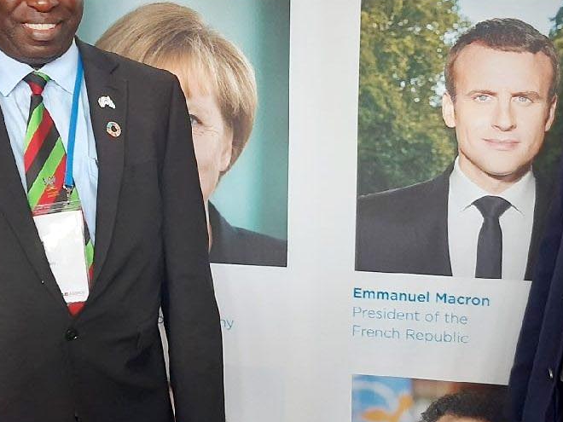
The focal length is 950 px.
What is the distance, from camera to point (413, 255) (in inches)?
98.9

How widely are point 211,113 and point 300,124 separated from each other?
244 millimetres

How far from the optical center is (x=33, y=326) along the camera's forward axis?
1985 mm

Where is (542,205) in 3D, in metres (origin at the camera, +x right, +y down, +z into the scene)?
(0.66, -0.01, 2.42)

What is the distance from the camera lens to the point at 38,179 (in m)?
2.00

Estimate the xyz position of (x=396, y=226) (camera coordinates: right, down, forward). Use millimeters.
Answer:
(301, 41, 2503)

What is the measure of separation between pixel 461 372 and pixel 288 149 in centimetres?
75

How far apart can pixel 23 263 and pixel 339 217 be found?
90cm

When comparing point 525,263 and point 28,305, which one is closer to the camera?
point 28,305

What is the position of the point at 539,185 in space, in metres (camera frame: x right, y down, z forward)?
(0.65, -0.06, 2.41)

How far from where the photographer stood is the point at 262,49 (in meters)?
2.49

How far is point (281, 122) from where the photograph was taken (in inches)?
99.0

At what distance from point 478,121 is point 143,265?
3.08 feet

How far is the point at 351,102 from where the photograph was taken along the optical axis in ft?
8.11

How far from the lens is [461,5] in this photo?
7.80ft

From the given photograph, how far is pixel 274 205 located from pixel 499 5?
767 millimetres

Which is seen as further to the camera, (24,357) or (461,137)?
(461,137)

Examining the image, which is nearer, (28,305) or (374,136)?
(28,305)

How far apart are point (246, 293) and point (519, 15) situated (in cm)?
101

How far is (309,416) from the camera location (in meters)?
2.61

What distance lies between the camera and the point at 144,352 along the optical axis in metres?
2.13
